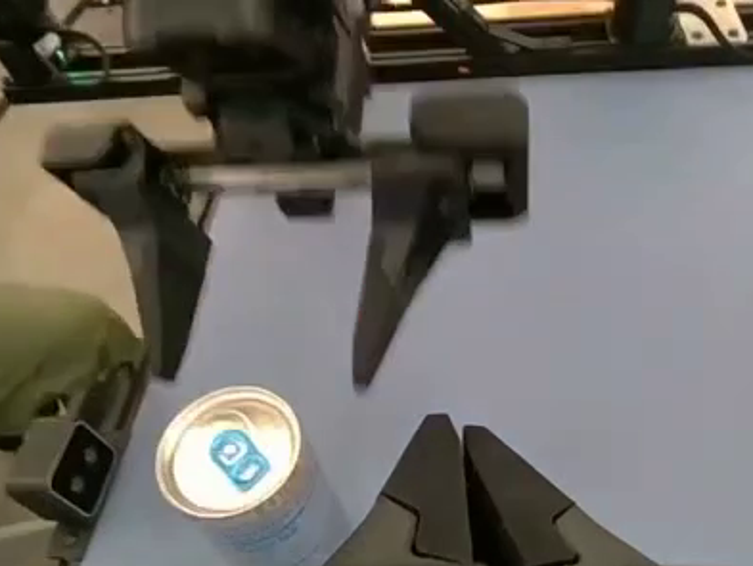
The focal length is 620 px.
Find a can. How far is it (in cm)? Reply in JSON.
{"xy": [240, 478], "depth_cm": 21.5}
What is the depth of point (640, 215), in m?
0.45
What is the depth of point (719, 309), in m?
0.40
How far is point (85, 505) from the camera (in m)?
0.34
